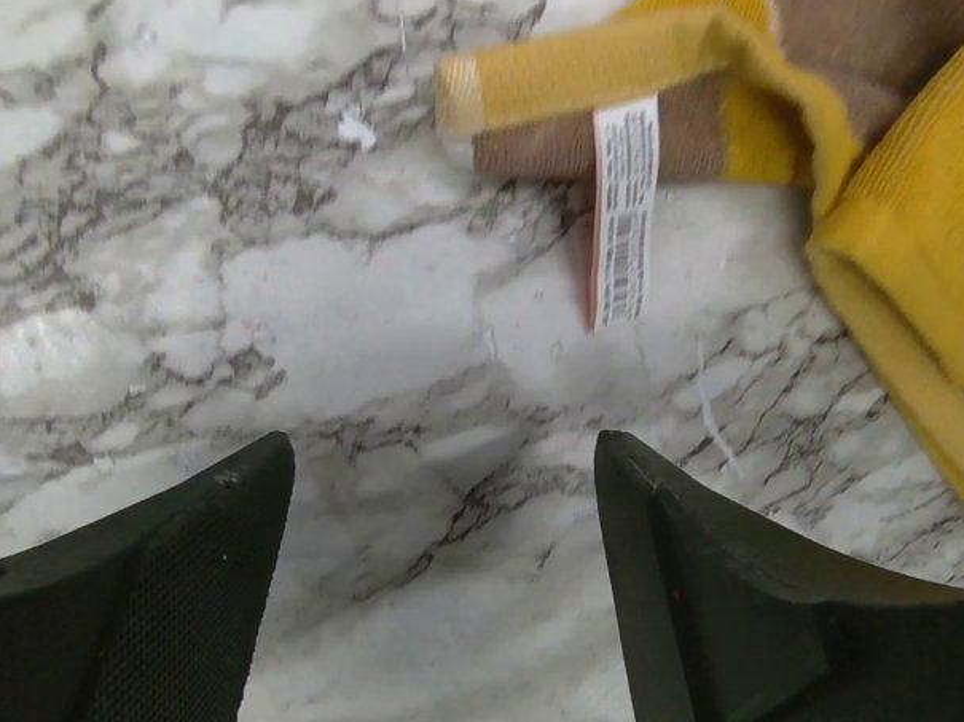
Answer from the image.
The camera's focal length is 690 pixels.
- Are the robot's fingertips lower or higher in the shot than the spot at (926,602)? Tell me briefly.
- In the shot, the robot's fingertips appear higher than the spot at (926,602).
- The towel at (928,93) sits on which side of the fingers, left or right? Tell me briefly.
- From what I can see, right.
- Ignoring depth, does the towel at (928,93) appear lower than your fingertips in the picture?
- No.
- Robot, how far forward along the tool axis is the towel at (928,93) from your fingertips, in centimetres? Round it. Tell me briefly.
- Roughly 7 cm.
